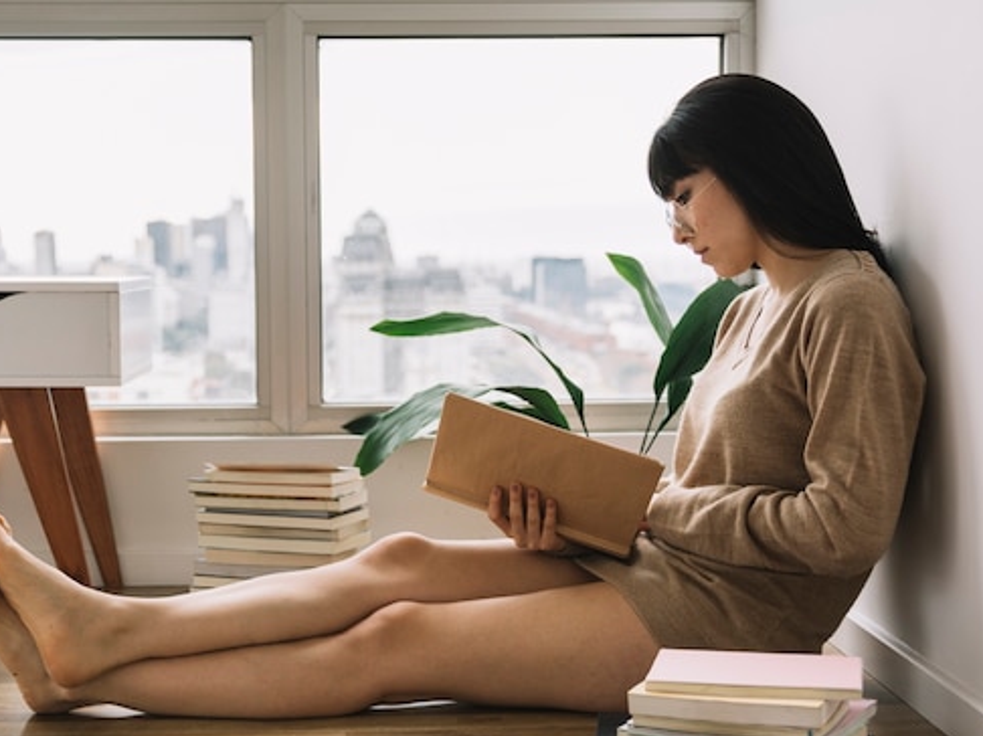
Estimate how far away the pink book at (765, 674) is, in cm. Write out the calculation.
Edges: (647, 671), (862, 676)
Real span ~ 28.4 cm
Apparent span = sqrt((862 - 647)**2 + (676 - 671)**2) = 215 px
Focal length ~ 1670 px
Depth = focal length * real span / apparent span = 1670 * 28.4 / 215 = 220.6 cm
